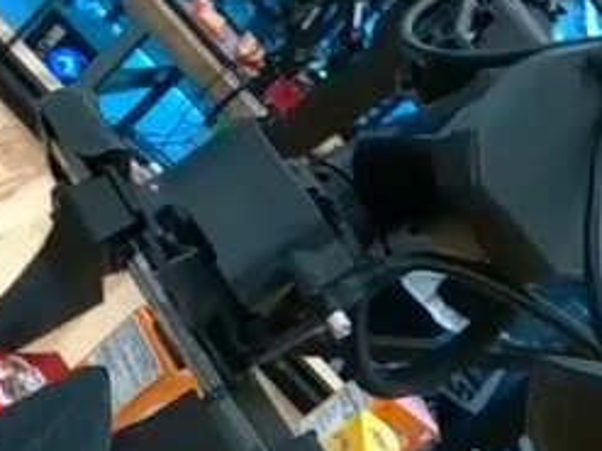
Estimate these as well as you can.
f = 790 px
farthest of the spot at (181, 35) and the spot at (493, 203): The spot at (181, 35)
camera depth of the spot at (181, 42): 155.8 cm
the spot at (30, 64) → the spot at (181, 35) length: 84.6 cm
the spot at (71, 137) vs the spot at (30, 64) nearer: The spot at (71, 137)
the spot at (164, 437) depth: 26.0 cm
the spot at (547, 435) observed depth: 10.0 cm
